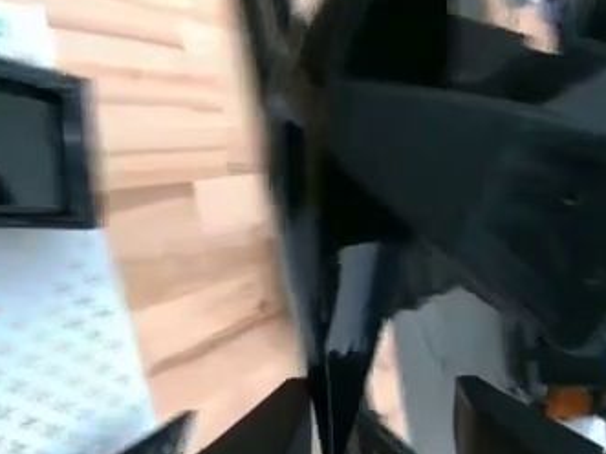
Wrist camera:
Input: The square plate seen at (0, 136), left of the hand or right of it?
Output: In the photo, the square plate is found to the left of the gripper.
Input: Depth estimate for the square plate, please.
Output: The camera sees the square plate at a depth of 22.1 cm.
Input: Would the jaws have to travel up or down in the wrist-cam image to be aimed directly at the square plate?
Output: To line up on the square plate, the camera view shows the gripper should go up.
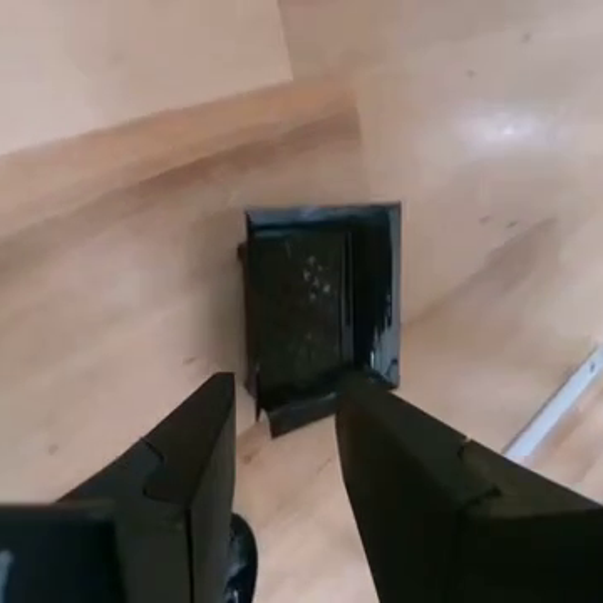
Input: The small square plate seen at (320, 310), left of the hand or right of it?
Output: In the photo, the small square plate is found to the right of the gripper.
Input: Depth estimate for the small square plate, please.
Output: The camera sees the small square plate at a depth of 16.3 cm.
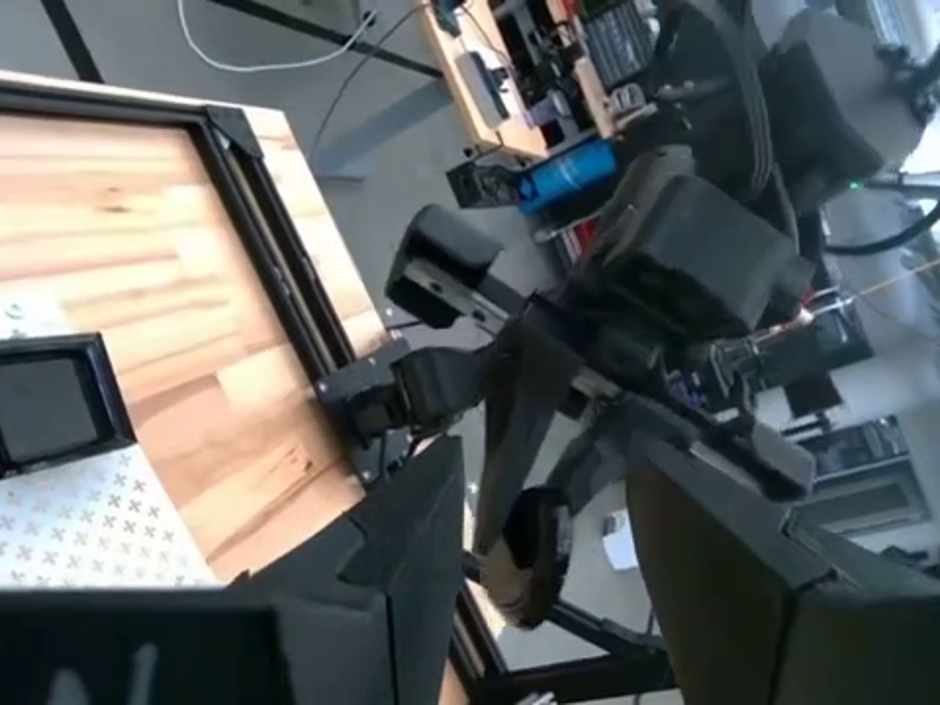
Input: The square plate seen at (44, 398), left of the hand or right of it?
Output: In the photo, the square plate is found to the left of the gripper.
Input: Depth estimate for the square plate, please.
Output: The camera sees the square plate at a depth of 30.0 cm.
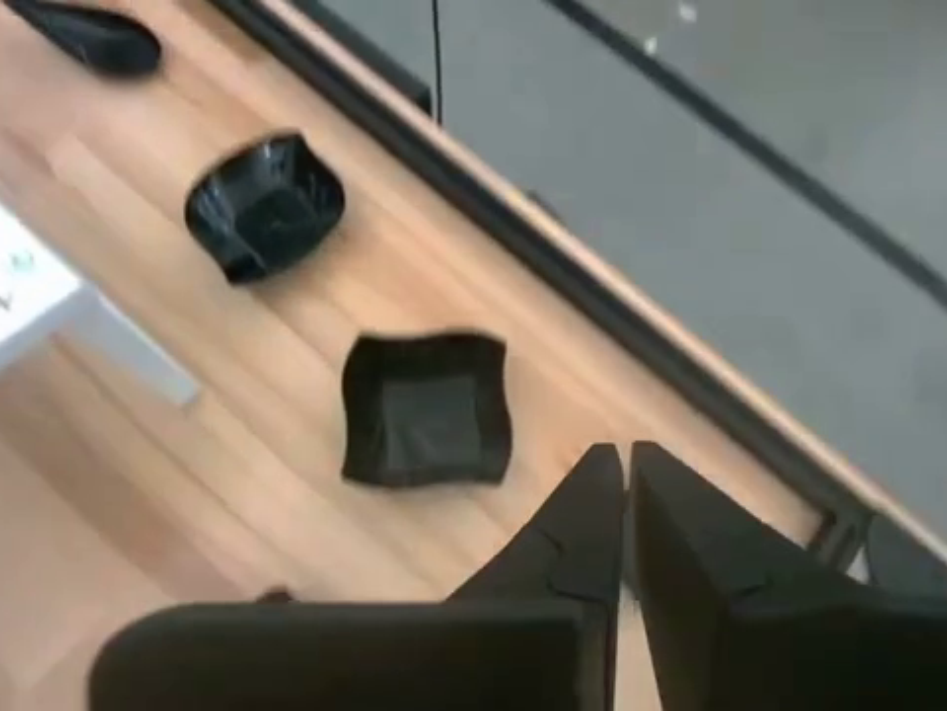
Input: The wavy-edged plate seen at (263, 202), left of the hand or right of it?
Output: In the photo, the wavy-edged plate seen at (263, 202) is found to the left of the gripper.
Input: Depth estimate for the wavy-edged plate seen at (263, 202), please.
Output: The camera sees the wavy-edged plate seen at (263, 202) at a depth of 39.1 cm.
